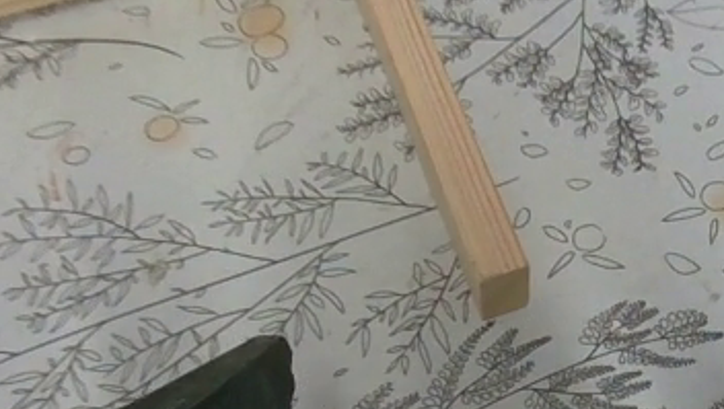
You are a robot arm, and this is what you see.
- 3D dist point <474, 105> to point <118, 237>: 10 centimeters
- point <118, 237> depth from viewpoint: 24 centimeters
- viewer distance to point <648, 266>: 21 centimeters
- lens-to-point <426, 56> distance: 22 centimeters
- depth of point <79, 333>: 22 centimeters
